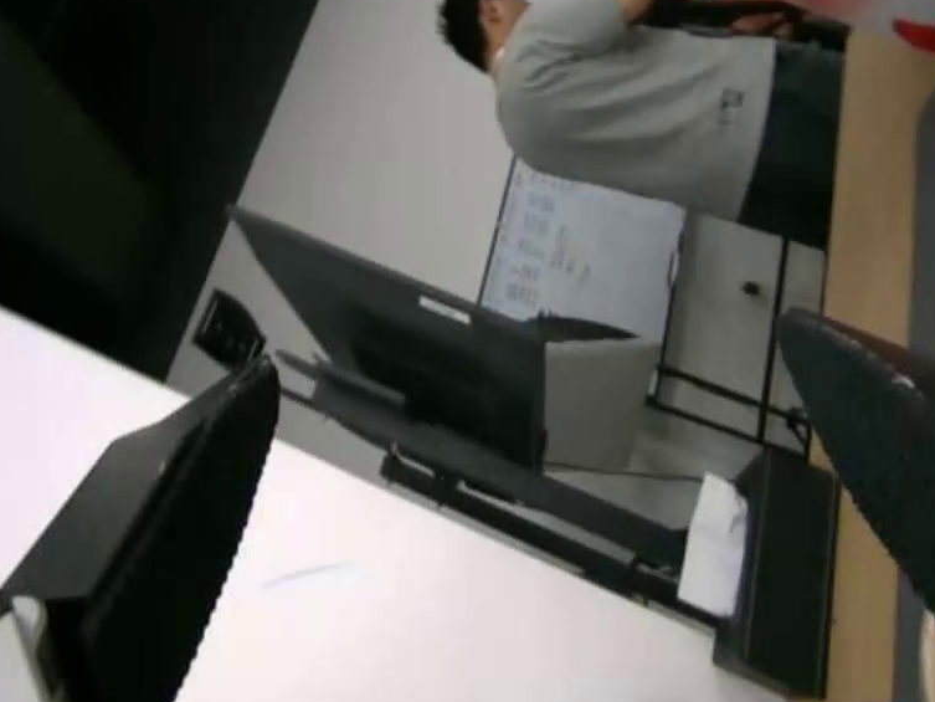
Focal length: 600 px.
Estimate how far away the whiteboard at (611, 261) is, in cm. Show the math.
Real size ≈ 95.6 cm
Endpoints: (496, 235), (675, 277)
Size in pixels = √((675 - 496)² + (277 - 235)²) = 184 px
Distance from the camera = focal length · real size / size in pixels = 600 · 95.6 / 184 = 311.7 cm
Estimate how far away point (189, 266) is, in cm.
342.5
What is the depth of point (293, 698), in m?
0.841
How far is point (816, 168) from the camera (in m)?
1.368
